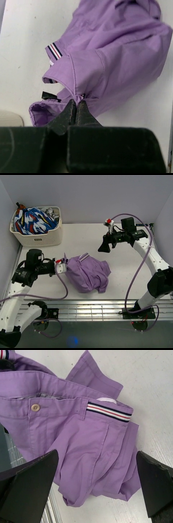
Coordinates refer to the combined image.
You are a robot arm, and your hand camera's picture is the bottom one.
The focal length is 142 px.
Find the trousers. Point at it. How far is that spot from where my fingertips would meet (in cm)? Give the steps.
Where the fingertips would meet: pixel (96, 454), depth ≈ 14.9 cm
Trousers: pixel (77, 422), depth ≈ 31.4 cm
Ahead = object depth - fingertip depth = 31.4 - 14.9 = 16.5 cm
Right of the fingertips ≈ -5.0 cm
Down from the fingertips ≈ -5.3 cm
Total distance = √(ahead² + right² + down²) = √(16.5² + (-5.0)² + (-5.3)²) = 18.0 cm
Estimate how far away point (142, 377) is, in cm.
39.6
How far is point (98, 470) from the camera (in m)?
0.304
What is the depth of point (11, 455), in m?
0.505
